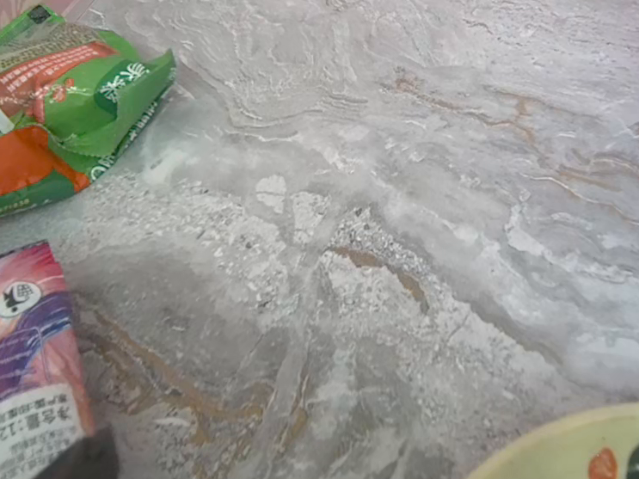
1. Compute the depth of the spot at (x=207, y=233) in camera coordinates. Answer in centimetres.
Around 21.2 centimetres.
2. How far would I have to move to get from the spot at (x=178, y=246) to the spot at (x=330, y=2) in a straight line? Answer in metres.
Somewhere around 0.137 metres.
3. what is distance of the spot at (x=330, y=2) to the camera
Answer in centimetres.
Roughly 27.4 centimetres from the viewpoint.
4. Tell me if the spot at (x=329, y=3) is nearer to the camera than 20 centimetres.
Nope.
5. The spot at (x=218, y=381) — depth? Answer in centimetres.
Around 18.3 centimetres.
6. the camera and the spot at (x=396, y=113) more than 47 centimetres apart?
Nope.
